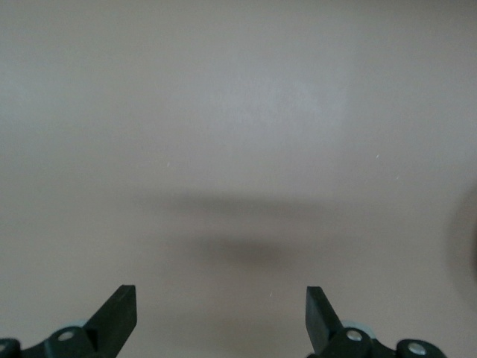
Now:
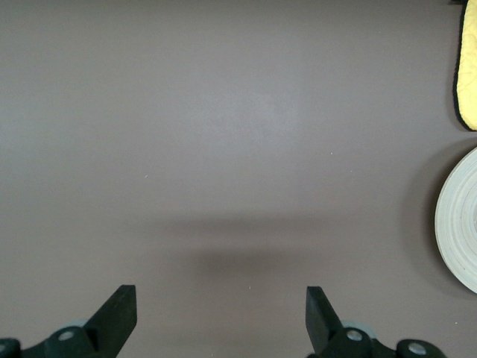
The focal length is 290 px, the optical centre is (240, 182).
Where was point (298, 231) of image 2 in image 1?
[331, 238]
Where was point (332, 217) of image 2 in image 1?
[371, 226]
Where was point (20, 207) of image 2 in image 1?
[34, 187]
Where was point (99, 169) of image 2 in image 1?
[119, 153]
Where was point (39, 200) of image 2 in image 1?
[53, 180]
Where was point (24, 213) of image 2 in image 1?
[37, 193]
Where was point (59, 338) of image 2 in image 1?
on the gripper
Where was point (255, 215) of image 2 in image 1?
[285, 217]
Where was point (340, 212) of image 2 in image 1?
[380, 221]
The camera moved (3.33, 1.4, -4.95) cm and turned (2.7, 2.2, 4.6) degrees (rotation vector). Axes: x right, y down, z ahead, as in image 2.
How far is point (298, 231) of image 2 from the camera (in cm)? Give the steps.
Match in image 1: (331, 238)
Lens distortion: small
Corrected for the turn = (331, 238) rotated by (-2.7, -2.2, -4.6) degrees = (324, 245)
Disparity in x = 324 - 298 = 26 px
Pixels from centre = 324 - 240 = 84 px
Depth = (focal length * move right - pixels from centre * move ahead) / disparity = (290 * 3.33 - 84 * (-4.95)) / 26 = (965.7 - (-415.8)) / 26 = 1381.5 / 26 = 53.1 cm
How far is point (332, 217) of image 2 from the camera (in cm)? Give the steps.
Match in image 1: (371, 226)
Lens distortion: small
Corrected for the turn = (371, 226) rotated by (-2.7, -2.2, -4.6) degrees = (362, 229)
Disparity in x = 362 - 332 = 30 px
Pixels from centre = 362 - 240 = 122 px
Depth = (focal length * move right - pixels from centre * move ahead) / disparity = (290 * 3.33 - 122 * (-4.95)) / 30 = (965.7 - (-603.9)) / 30 = 1569.6 / 30 = 52.3 cm
